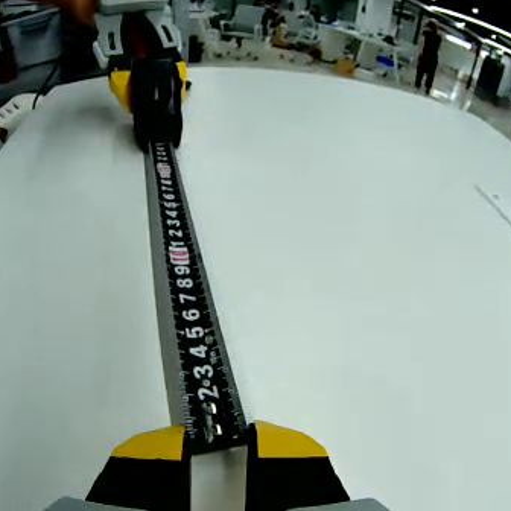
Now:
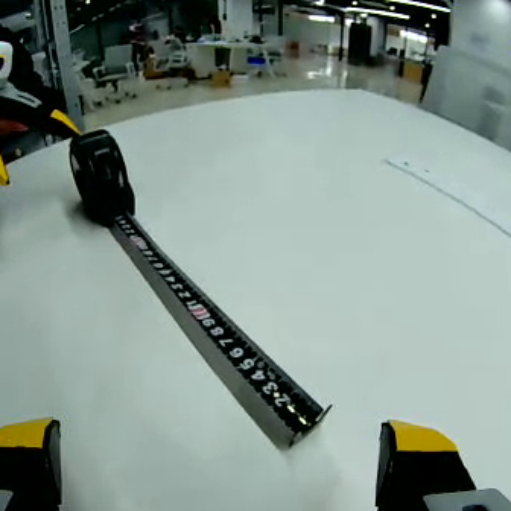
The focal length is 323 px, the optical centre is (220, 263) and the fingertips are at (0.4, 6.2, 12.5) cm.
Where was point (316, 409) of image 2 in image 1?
[238, 424]
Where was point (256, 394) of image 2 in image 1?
[180, 372]
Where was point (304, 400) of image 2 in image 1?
[232, 406]
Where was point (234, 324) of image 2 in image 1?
[207, 283]
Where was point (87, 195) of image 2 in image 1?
[138, 117]
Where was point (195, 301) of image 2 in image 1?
[182, 243]
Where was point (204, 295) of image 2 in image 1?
[195, 240]
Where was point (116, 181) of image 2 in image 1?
[165, 105]
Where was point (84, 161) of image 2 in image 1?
[139, 76]
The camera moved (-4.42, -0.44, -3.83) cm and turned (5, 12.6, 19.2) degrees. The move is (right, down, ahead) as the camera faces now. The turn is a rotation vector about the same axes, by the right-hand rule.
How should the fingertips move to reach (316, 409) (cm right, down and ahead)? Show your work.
Match in image 1: (238, 424)
Lens distortion: large, but it mostly cancels out here
With the camera's turn undone = (238, 424) rotated by (-5, -12.6, -19.2) degrees = (226, 455)
Parallax in x = 226 − 316 = -90 px
Pixels from centre = 226 − 220 = 6 px
Depth = (focal length × move right − pixels from centre × move ahead) ÷ parallax = (323 × (-4.42) − 6 × (-3.83)) ÷ (-90) = (-1427.66 − (-22.98)) ÷ (-90) = -1404.68 ÷ (-90) = 15.6 cm
Right of the camera ≈ 5.2 cm
Down from the camera ≈ 7.8 cm
Offset = (right, down, depth) − fingertips = (5.2, 7.8, 15.6) − (0.4, 6.2, 12.5) = (4.8, 1.6, 3.1) cm
Between the fingers? no
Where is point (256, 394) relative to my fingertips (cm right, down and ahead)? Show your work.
Match in image 1: (180, 372)
Lens distortion: small
With the camera's turn undone = (180, 372) rotated by (-5, -12.6, -19.2) degrees = (150, 429)
Parallax in x = 150 − 256 = -106 px
Pixels from centre = 150 − 220 = -70 px
Depth = (focal length × move right − pixels from centre × move ahead) ÷ parallax = (323 × (-4.42) − (-70) × (-3.83)) ÷ (-106) = (-1427.66 − 268.1) ÷ (-106) = -1695.76 ÷ (-106) = 16.0 cm
Right of the camera ≈ 1.9 cm
Down from the camera ≈ 6.9 cm
Offset = (right, down, depth) − fingertips = (1.9, 6.9, 16.0) − (0.4, 6.2, 12.5) = (1.5, 0.7, 3.5) cm
Between the fingers? no
